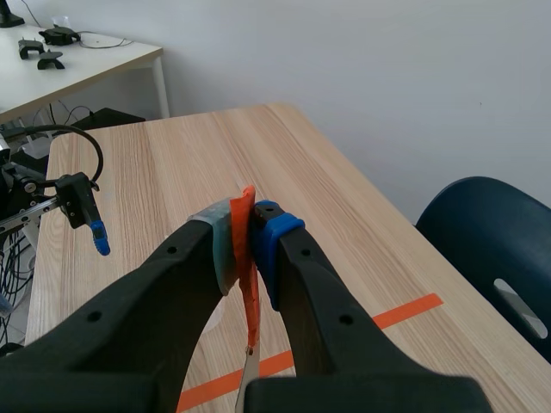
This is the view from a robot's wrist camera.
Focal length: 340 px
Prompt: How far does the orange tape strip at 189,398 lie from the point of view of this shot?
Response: Approx. 37.2 centimetres.

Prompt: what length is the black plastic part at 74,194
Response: Approx. 5.3 centimetres.

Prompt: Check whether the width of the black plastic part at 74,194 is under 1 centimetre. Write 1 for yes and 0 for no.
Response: 0

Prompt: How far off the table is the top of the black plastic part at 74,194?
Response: Approx. 20.3 centimetres.

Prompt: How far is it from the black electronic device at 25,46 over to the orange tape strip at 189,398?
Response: Approx. 129.9 centimetres.

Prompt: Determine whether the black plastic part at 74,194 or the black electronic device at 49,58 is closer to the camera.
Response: The black plastic part.

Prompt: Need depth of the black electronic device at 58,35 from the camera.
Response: Approx. 120.2 centimetres.

